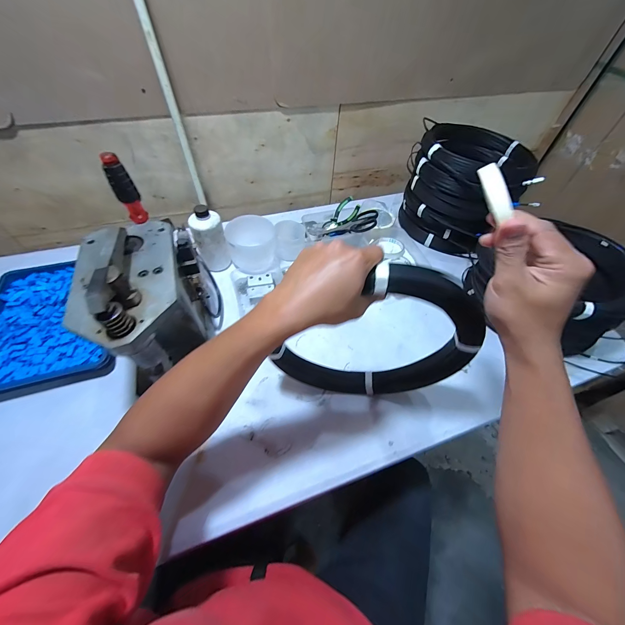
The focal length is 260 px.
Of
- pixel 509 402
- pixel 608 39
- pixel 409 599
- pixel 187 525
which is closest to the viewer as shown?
pixel 509 402

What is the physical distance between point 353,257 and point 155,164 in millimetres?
757

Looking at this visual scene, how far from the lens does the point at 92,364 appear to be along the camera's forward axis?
0.502 meters

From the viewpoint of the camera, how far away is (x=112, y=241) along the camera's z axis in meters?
0.361

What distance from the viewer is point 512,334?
0.252 metres

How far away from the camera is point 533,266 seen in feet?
0.804

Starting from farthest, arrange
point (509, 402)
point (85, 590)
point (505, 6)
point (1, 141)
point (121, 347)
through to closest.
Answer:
point (505, 6) → point (1, 141) → point (121, 347) → point (509, 402) → point (85, 590)

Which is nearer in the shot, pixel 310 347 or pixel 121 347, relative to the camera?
pixel 121 347

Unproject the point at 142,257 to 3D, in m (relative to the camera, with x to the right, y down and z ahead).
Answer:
(-0.260, -0.083, 0.403)

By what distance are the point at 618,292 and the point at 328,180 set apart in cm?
82.9

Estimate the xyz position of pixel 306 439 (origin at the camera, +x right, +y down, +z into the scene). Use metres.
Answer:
(-0.010, 0.221, 0.459)

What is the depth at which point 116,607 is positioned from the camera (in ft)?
0.629

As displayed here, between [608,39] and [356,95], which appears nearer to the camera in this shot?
[356,95]

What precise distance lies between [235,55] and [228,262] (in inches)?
18.86

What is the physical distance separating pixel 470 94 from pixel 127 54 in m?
0.993

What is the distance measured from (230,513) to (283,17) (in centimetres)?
99.7

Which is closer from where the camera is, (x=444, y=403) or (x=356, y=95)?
(x=444, y=403)

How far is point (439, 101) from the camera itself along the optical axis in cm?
85.9

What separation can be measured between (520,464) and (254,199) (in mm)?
940

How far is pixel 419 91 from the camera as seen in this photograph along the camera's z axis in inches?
32.61

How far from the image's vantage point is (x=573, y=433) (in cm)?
24.3

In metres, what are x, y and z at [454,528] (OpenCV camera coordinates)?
(0.478, 0.728, 0.891)

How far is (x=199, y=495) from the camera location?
16.04 inches
